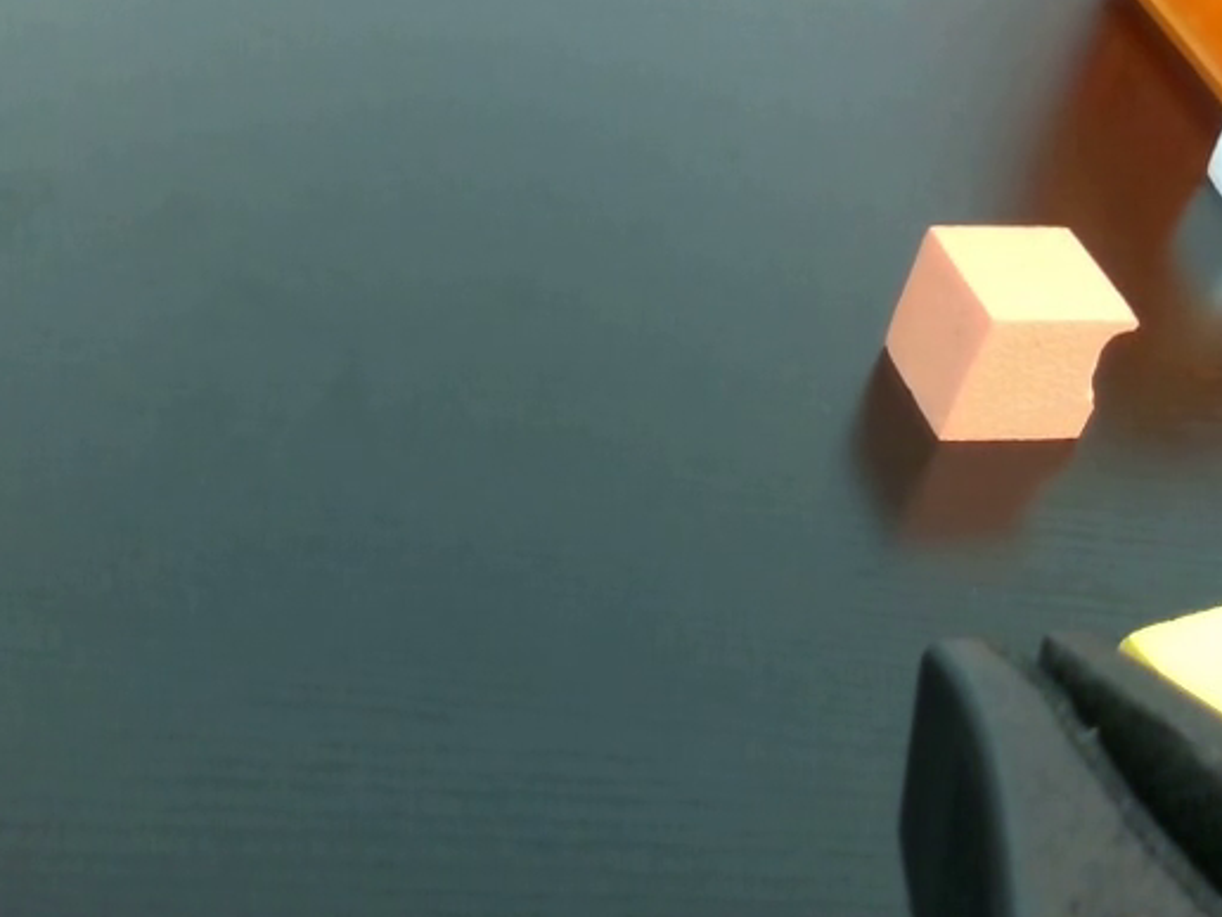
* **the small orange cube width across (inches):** 2
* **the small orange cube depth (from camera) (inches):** 13
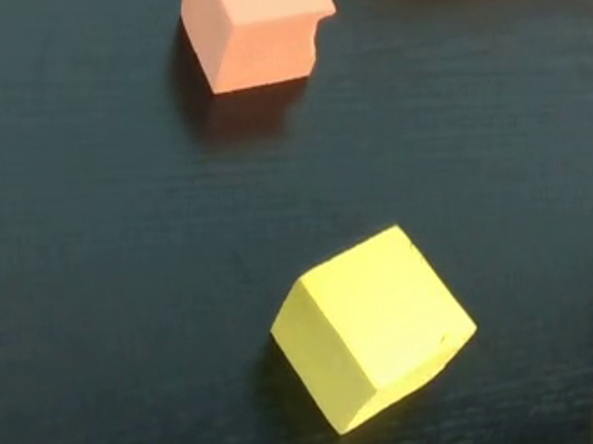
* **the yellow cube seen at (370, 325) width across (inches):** 2
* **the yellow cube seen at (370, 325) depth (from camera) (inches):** 11
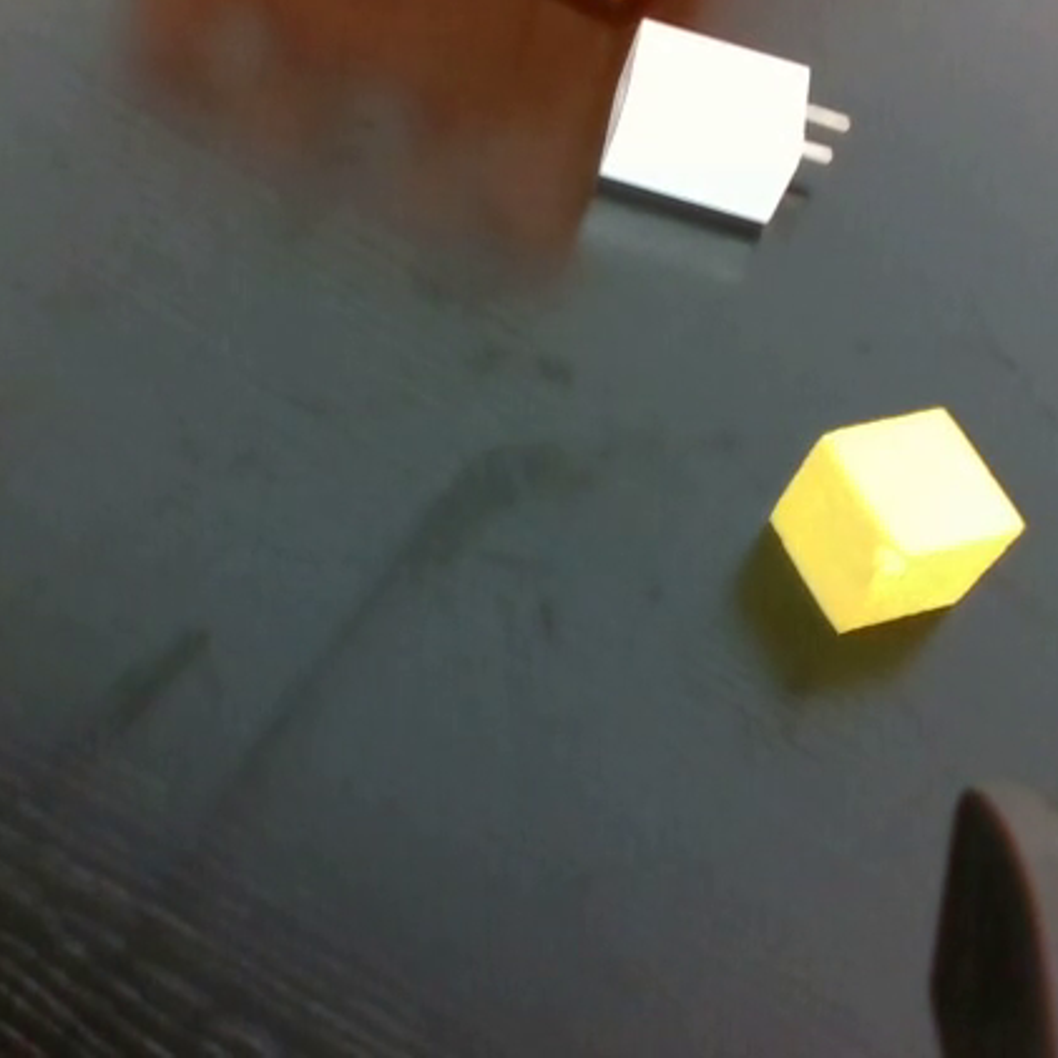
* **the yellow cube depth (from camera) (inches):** 14
